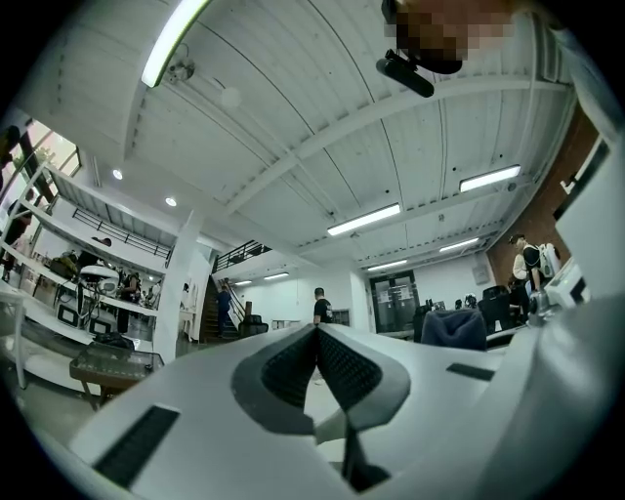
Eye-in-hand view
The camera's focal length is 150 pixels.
The distance from the camera to the spot at [307, 262] is 4.25m.
The spot at [317, 207] sits 2.56m from the camera.
The camera sees the spot at [301, 298] at a depth of 4.82m.
In this photo, of the spot at [432, 276] and the spot at [258, 224], the more distant one is the spot at [432, 276].
The straight-line distance between the spot at [317, 207] and the spot at [258, 224] is 1.32m.
